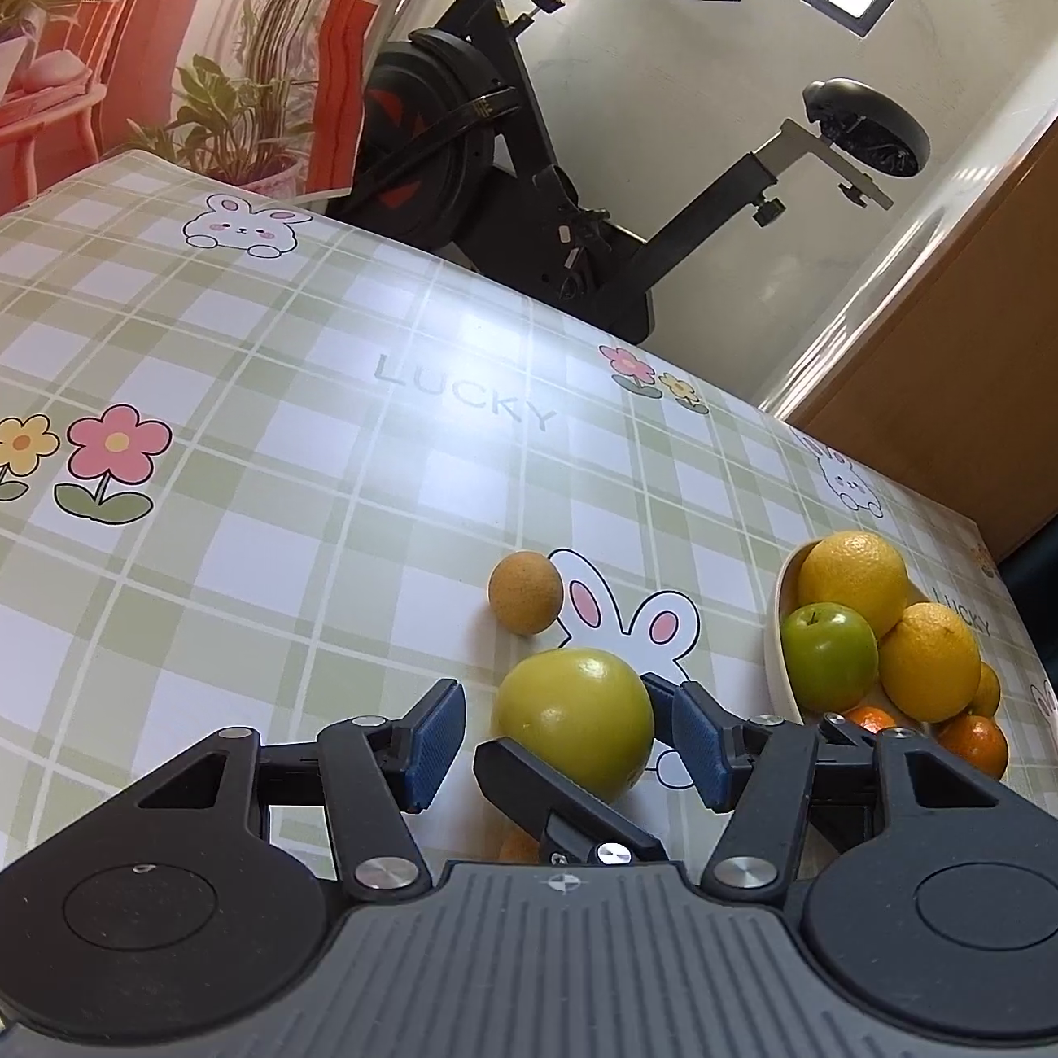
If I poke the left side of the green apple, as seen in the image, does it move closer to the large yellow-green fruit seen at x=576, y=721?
No.
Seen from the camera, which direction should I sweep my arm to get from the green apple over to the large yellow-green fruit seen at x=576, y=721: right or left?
Left.
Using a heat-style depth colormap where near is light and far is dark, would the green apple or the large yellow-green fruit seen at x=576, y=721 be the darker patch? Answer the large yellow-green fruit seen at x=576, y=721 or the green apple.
The green apple.
